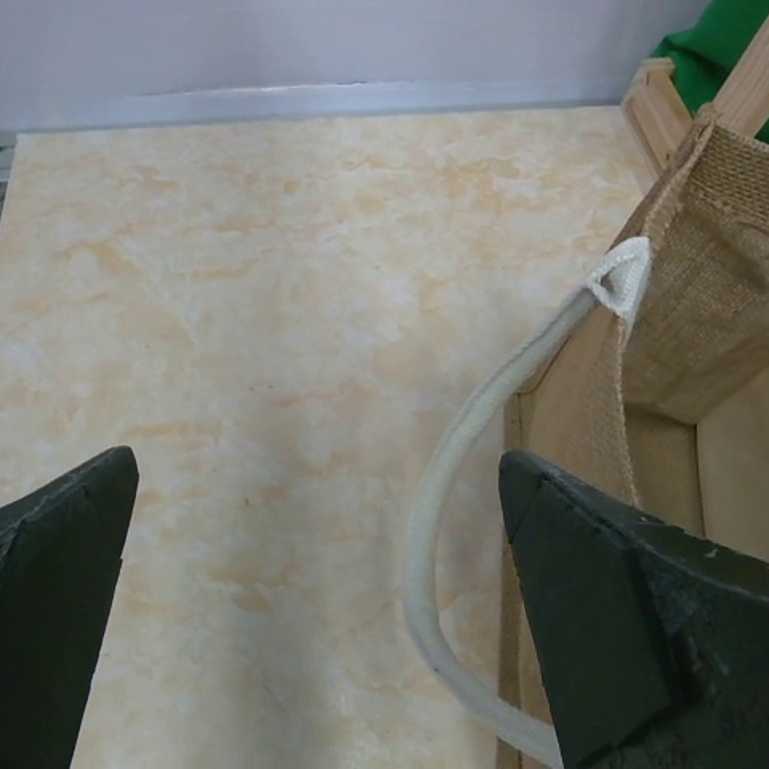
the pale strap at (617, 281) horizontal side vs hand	right
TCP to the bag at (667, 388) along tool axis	16.5 cm
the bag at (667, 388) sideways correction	right: 21.4 cm
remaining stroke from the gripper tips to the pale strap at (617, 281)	9.1 cm
